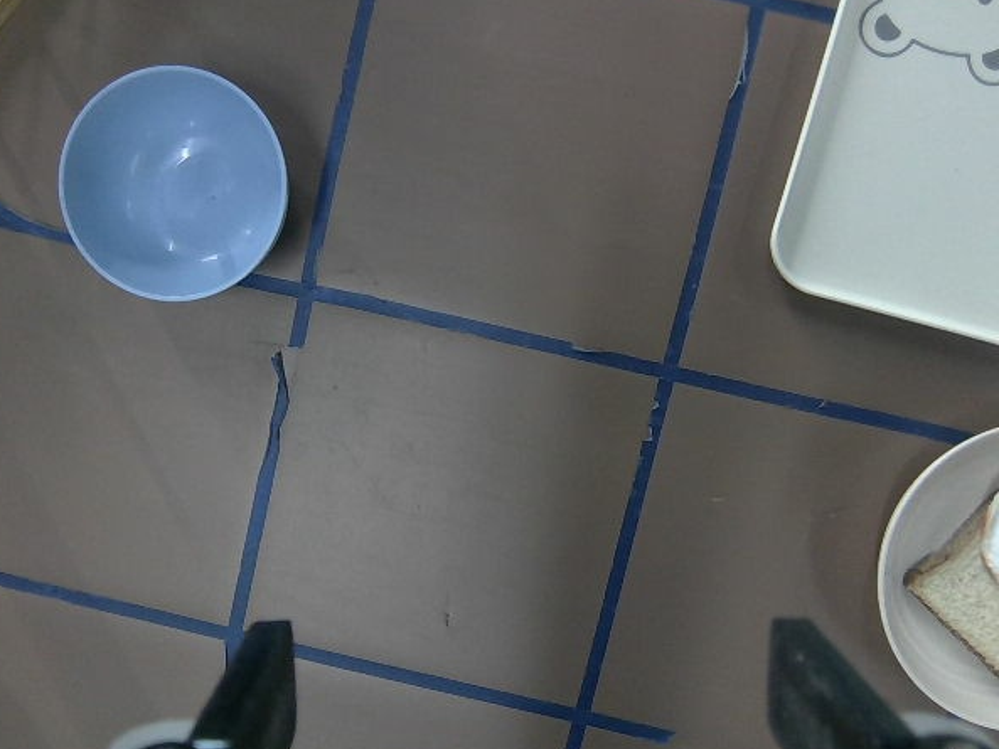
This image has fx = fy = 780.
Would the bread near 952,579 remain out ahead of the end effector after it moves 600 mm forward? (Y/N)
N
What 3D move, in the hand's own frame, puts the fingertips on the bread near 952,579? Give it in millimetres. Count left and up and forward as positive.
[-291, -117, 320]
